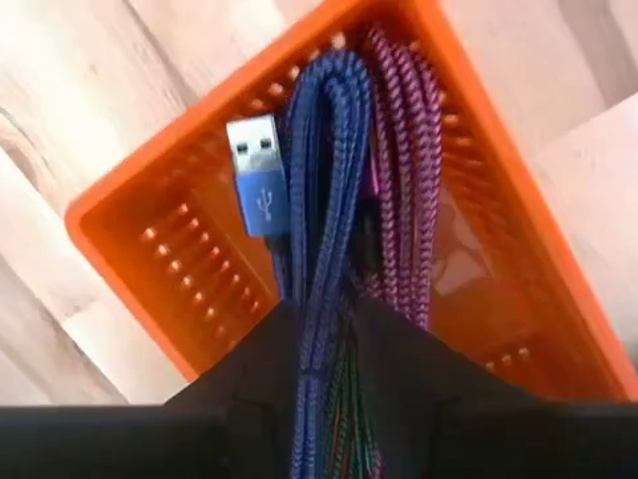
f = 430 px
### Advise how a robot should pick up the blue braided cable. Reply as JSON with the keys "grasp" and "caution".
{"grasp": "close the jaws gently around the folded bundle of cord", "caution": "avoid pulling on the connector or snagging the neighbouring cables"}

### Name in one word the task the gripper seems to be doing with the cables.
Picking

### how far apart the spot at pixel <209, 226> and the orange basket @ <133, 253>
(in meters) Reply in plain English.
Straight-line distance, the spot at pixel <209, 226> to the orange basket @ <133, 253>: 0.046m.

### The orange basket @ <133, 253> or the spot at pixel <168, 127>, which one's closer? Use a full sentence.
In the comparison between the spot at pixel <168, 127> and the orange basket @ <133, 253>, the closer to the camera is the spot at pixel <168, 127>.

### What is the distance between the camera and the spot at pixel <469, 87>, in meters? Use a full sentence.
The estimated depth of the spot at pixel <469, 87> from the camera is 0.099m.

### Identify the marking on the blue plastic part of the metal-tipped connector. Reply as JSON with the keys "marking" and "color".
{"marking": "USB trident symbol", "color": "white"}

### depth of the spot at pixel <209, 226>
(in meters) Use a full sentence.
The image puts the spot at pixel <209, 226> at a depth of 0.176m.

